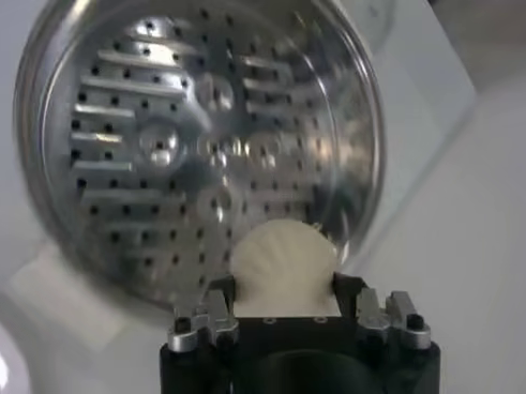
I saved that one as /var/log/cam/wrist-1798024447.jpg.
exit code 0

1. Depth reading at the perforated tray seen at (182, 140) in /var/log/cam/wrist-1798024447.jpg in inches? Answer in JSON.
{"value_in": 12.9}
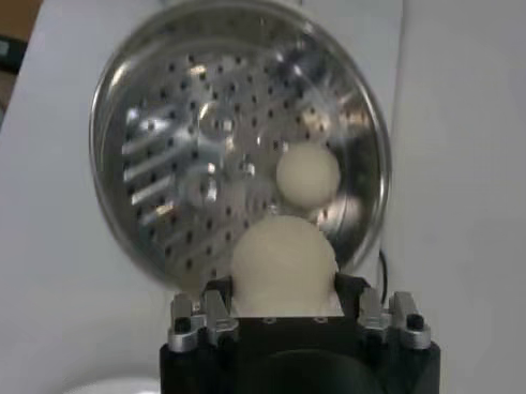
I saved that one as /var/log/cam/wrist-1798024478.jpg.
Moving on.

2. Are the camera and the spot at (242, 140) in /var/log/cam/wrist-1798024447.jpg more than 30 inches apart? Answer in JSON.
{"value": false}
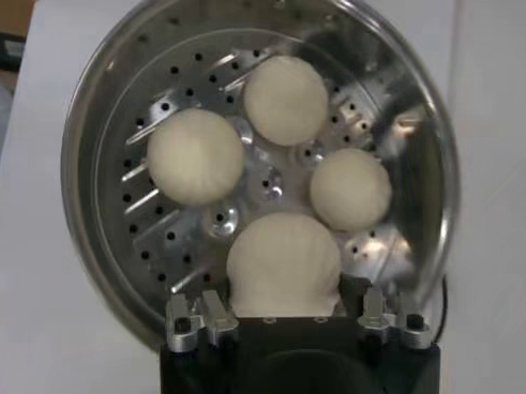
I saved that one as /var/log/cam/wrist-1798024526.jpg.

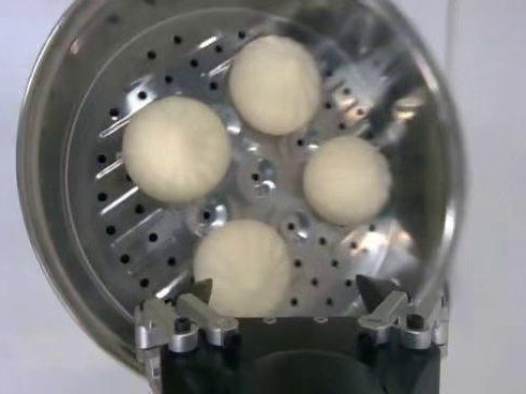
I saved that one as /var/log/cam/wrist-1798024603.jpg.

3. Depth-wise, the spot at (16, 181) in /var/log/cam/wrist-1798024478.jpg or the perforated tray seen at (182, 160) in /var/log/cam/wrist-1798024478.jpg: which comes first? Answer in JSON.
{"value": "perforated tray seen at (182, 160) in /var/log/cam/wrist-1798024478.jpg"}
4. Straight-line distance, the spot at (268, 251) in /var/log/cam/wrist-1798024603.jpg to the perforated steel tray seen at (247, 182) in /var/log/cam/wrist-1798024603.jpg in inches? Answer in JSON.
{"value_in": 2.6}
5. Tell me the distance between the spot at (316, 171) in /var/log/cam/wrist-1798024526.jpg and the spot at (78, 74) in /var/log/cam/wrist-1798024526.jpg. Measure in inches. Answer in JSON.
{"value_in": 12.5}
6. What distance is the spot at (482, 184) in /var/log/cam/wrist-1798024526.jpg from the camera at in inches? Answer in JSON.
{"value_in": 21.7}
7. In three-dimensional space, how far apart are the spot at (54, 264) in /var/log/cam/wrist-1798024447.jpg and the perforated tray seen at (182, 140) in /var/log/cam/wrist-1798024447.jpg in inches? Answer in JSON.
{"value_in": 5.8}
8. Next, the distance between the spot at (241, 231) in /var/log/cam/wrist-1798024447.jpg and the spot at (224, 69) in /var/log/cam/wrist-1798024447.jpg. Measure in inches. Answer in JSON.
{"value_in": 6.3}
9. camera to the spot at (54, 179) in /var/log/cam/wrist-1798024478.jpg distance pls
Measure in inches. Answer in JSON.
{"value_in": 18.0}
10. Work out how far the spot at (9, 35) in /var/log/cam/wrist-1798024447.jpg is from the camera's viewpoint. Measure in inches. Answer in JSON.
{"value_in": 15.6}
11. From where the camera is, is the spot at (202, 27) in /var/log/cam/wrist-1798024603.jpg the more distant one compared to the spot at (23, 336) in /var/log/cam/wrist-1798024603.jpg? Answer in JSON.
{"value": false}
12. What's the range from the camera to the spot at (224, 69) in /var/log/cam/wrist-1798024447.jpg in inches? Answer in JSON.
{"value_in": 13.5}
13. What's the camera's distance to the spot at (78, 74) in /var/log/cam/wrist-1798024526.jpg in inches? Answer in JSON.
{"value_in": 16.8}
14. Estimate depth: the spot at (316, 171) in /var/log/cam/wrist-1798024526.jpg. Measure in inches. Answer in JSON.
{"value_in": 12.3}
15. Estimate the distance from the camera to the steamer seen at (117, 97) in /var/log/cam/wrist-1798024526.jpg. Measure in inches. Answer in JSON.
{"value_in": 11.2}
